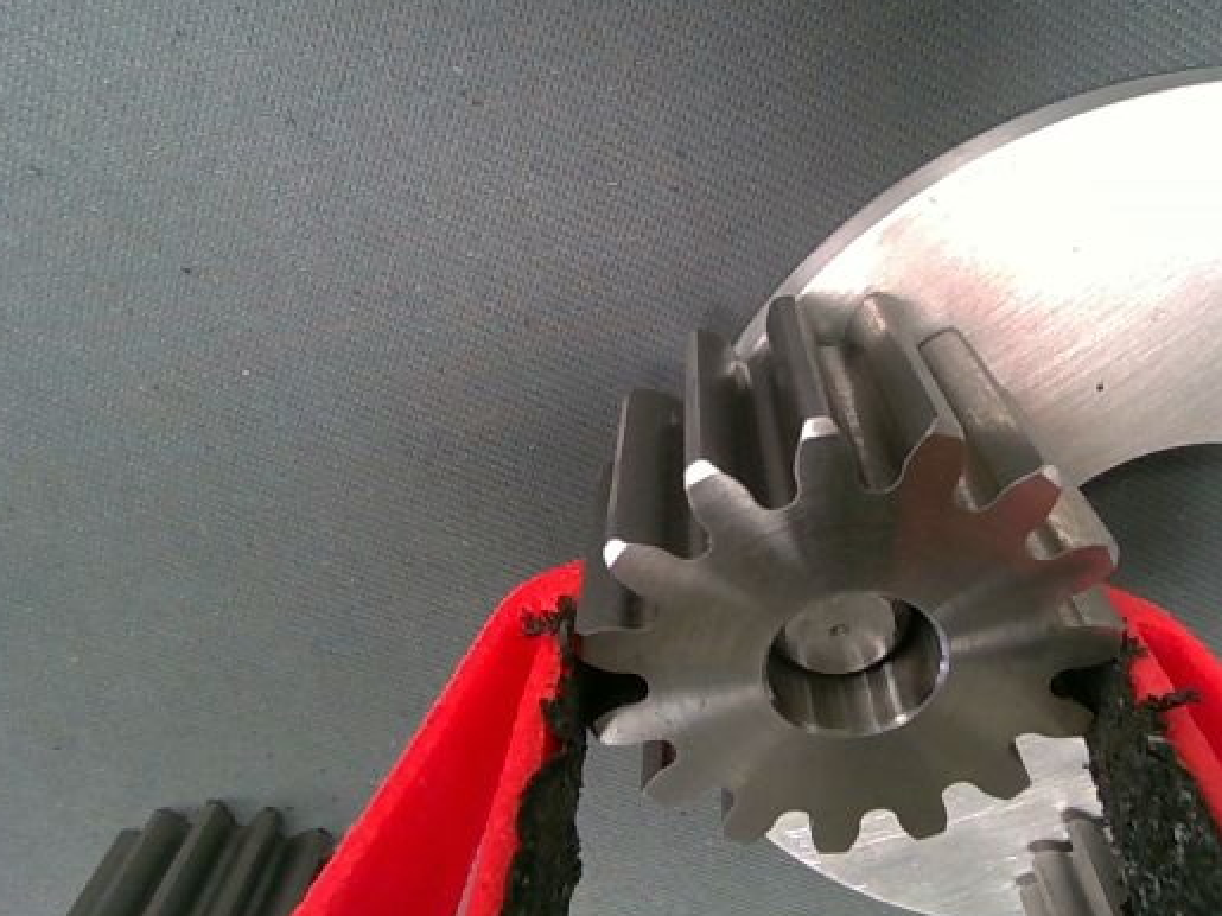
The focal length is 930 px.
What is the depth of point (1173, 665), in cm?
8.0
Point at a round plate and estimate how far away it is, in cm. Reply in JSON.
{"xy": [1192, 257], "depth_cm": 10.1}
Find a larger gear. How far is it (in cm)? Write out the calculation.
Position in the image: (843, 573)
Opposite edges: (617, 742), (1026, 437)
Apparent size = √((1026 - 617)² + (742 - 437)²) = 510 px
Actual size ≈ 4.4 cm
Distance = focal length · actual size / apparent size = 930 · 4.4 / 510 = 8.0 cm
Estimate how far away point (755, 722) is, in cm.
8.2
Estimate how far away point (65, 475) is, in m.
0.114
